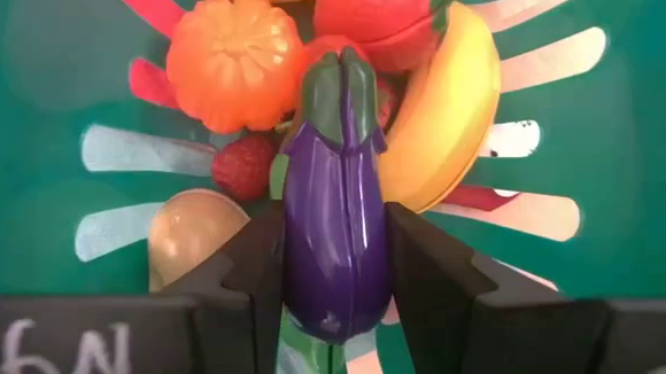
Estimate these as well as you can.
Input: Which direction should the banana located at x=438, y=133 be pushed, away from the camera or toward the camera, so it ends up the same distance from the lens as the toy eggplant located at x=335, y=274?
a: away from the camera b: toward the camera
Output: b: toward the camera
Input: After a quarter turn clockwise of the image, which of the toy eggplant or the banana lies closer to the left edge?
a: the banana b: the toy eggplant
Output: b: the toy eggplant
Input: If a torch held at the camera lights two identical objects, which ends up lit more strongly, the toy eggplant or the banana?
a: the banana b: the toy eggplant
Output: b: the toy eggplant
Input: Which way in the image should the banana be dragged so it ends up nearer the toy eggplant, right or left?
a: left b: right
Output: a: left
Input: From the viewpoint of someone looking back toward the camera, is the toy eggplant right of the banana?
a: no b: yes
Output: b: yes
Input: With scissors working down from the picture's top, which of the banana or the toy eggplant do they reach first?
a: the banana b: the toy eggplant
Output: a: the banana
